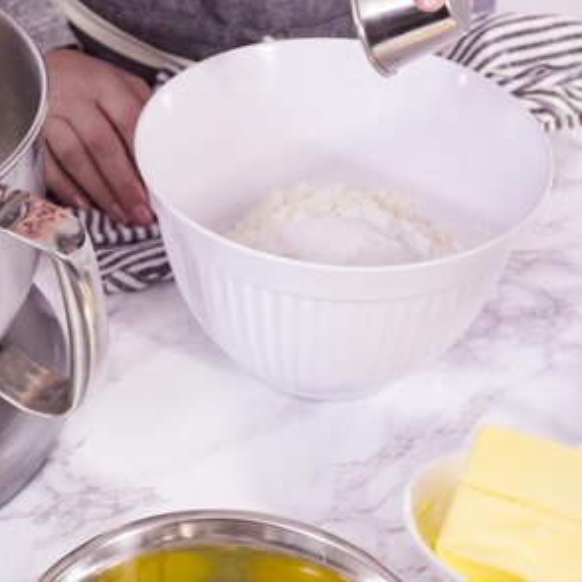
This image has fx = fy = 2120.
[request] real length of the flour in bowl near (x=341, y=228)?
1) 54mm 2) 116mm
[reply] 2
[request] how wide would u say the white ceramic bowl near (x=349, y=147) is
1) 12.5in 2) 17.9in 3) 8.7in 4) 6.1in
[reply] 3
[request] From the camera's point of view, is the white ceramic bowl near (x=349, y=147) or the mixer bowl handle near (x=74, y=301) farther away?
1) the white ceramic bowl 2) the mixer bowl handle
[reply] 1
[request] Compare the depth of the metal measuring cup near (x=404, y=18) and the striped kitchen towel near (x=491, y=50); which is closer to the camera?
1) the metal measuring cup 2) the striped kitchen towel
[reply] 1
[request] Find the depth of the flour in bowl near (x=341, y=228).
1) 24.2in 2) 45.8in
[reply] 2
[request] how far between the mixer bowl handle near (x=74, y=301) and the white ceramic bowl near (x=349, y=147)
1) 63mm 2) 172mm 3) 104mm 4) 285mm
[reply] 4
